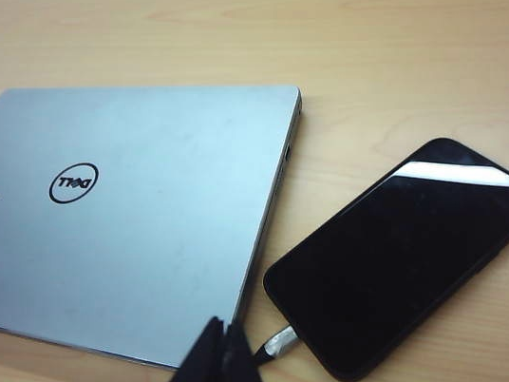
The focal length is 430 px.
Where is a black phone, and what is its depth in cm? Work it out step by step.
Pixel: (405, 256)
Opposite edges: (299, 338), (494, 162)
Span in the image = √((494 − 299)² + (338 − 162)²) = 263 px
Actual span ≈ 16.4 cm
Distance = focal length × actual span / span in the image = 430 × 16.4 / 263 = 26.8 cm
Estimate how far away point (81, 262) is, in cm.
28.7
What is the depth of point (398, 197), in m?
0.275
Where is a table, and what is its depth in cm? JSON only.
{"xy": [414, 47], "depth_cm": 38.8}
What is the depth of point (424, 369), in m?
0.221
